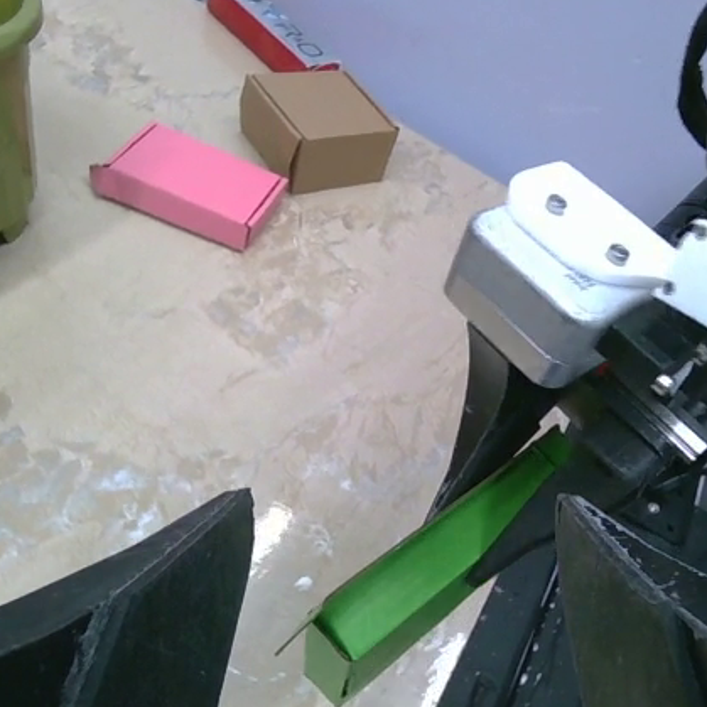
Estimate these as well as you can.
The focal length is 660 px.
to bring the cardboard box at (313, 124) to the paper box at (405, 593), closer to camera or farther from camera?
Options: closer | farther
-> closer
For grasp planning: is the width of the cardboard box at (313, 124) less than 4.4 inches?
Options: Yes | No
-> No
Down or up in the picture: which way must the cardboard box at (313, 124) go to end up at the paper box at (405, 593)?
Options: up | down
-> down
